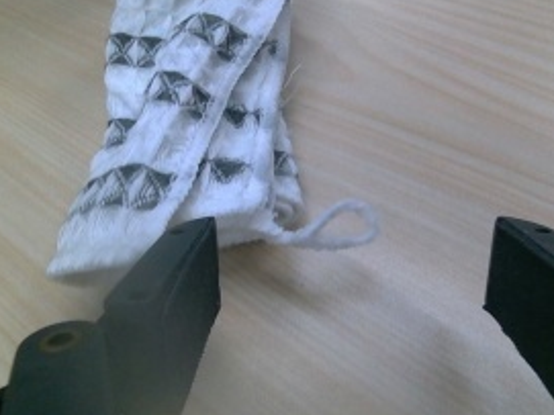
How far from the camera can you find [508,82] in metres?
0.172

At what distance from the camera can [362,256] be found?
0.146m

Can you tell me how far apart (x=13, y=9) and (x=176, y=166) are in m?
0.183

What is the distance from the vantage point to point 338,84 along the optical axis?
186 mm

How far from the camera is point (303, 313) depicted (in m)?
0.140

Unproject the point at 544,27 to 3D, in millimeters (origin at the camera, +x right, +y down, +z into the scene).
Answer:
(115, -78, 183)

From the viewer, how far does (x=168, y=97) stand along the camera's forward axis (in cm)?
15.3

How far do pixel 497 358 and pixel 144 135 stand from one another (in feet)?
0.418

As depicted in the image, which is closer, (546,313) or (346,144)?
(546,313)

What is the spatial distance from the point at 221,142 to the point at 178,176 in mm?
22

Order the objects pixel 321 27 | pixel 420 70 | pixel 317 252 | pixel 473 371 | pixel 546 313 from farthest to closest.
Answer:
1. pixel 321 27
2. pixel 420 70
3. pixel 317 252
4. pixel 473 371
5. pixel 546 313

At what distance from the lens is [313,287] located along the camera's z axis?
144 mm

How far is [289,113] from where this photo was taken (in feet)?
0.598

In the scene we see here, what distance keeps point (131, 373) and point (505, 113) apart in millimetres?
159

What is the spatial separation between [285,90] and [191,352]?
132mm

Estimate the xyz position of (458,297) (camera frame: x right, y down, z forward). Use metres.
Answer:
(0.057, 0.028, 0.134)

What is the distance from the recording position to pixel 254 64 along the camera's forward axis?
16.8 cm

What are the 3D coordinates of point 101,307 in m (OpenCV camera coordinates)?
(-0.058, 0.034, 0.152)

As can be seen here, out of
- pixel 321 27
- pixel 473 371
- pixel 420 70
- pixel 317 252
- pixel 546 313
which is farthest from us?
pixel 321 27

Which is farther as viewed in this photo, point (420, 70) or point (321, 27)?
point (321, 27)

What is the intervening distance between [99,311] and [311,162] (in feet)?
0.297

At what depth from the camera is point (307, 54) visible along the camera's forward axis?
198 mm
